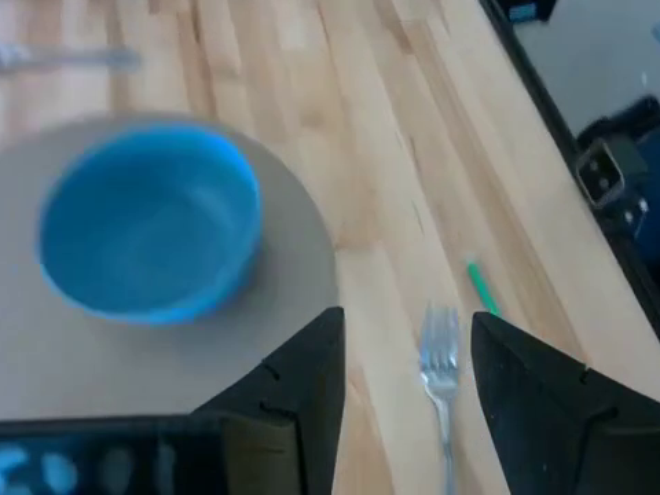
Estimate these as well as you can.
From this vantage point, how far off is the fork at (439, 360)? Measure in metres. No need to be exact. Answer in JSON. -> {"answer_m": 0.33}
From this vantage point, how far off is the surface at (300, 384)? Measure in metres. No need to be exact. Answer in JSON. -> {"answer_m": 0.07}
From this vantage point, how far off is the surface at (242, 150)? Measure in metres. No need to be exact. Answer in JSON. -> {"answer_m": 0.42}
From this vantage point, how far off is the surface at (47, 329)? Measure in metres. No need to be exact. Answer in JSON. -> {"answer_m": 0.36}
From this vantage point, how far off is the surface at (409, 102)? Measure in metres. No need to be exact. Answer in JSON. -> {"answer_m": 0.44}
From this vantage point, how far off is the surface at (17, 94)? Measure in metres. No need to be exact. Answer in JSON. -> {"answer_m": 0.46}
